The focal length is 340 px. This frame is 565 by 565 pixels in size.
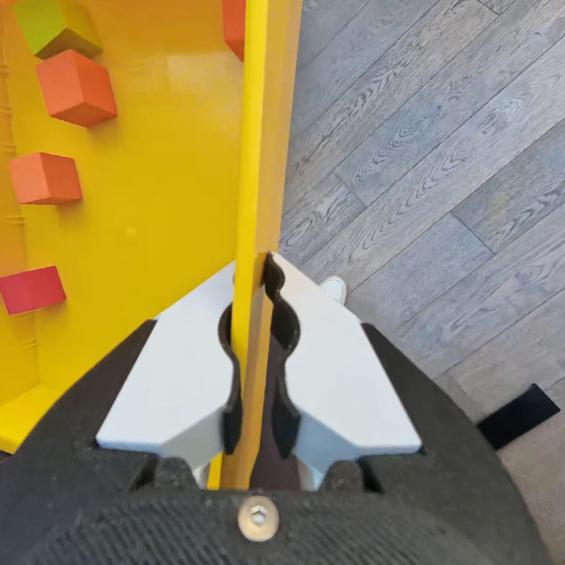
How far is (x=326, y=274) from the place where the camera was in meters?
1.083

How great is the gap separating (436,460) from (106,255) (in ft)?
0.689

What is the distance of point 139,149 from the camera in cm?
18.9

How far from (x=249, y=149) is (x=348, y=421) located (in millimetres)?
72

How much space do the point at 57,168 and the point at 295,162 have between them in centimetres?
101.9

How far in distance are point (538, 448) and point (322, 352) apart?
112.6cm

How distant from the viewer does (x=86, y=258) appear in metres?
0.213

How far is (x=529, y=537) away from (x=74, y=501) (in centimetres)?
7.2

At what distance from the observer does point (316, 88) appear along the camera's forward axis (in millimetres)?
1136

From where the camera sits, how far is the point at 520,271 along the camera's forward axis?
0.951m

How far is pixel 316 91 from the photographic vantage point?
1.134 m

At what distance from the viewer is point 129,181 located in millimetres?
195

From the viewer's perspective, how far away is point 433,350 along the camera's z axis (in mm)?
989

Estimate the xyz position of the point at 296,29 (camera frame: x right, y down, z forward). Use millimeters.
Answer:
(5, -107, 144)

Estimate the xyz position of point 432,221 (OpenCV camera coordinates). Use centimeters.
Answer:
(43.1, -18.1, 101.6)

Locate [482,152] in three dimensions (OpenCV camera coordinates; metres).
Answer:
(0.557, -0.369, 0.995)

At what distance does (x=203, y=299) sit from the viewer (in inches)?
3.99
